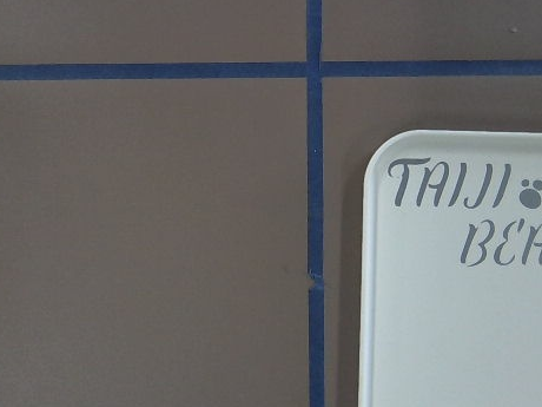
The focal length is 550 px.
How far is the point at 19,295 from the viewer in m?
0.353

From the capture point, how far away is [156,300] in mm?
356

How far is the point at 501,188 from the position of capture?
356 mm

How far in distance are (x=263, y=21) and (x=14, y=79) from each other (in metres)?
0.164

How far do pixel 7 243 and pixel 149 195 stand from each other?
97mm

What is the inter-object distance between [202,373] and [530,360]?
212mm

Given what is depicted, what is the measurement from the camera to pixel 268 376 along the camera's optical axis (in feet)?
1.187

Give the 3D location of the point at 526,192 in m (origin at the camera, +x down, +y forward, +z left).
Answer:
(-0.007, 0.357, -0.163)

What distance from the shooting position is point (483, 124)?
0.355m

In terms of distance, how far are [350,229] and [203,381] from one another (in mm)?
137

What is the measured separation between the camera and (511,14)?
350 mm

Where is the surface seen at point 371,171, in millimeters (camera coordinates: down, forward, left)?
(-20, 345, -63)

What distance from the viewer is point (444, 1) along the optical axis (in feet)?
1.141

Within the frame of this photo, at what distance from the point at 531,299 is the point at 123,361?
267 mm

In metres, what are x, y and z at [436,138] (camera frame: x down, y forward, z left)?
(-0.041, 0.348, -0.104)

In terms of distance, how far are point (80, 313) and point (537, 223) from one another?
0.300 m

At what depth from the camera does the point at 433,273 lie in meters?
0.359

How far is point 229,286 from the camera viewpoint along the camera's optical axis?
0.357 m
